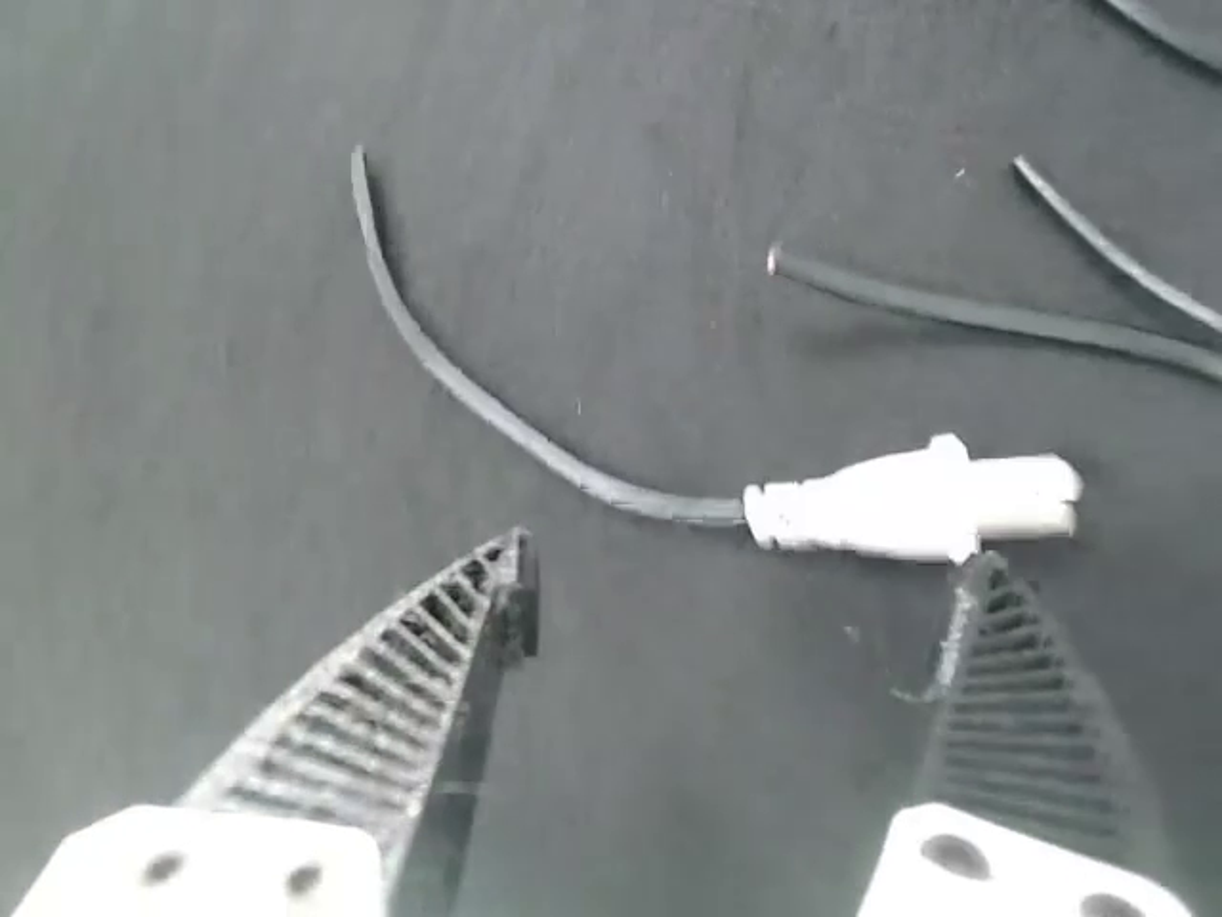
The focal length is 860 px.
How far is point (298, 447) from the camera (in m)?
0.20
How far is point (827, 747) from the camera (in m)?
0.16
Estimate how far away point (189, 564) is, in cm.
20.2
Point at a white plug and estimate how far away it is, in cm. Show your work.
Location: (927, 505)
Edges: (763, 546), (1072, 468)
Span in the image = √((1072 - 763)² + (546 - 468)²) = 319 px
Real span ≈ 5.6 cm
Depth = focal length · real span / span in the image = 860 · 5.6 / 319 = 15.1 cm
